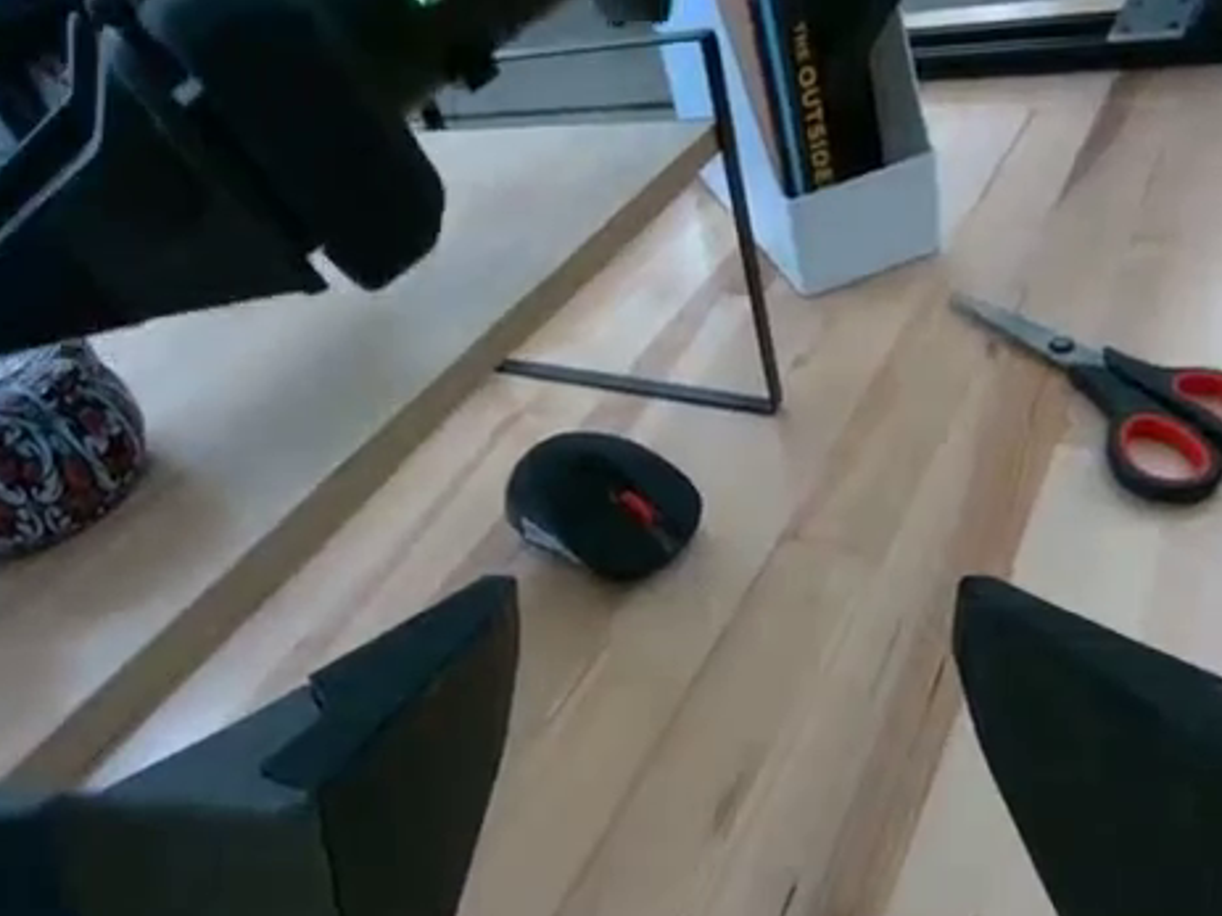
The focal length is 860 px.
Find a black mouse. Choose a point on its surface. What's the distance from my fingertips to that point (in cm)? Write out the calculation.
Where the fingertips would meet: pixel (738, 612), depth ≈ 11.0 cm
Black mouse: pixel (603, 502), depth ≈ 37.1 cm
Ahead = object depth - fingertip depth = 37.1 - 11.0 = 26.1 cm
Right of the fingertips ≈ -3.5 cm
Down from the fingertips ≈ -0.2 cm
Total distance = √(ahead² + right² + down²) = √(26.1² + (-3.5)² + (-0.2)²) = 26.3 cm
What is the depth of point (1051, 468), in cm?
36.0
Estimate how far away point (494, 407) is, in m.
0.502
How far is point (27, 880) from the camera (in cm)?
3.6
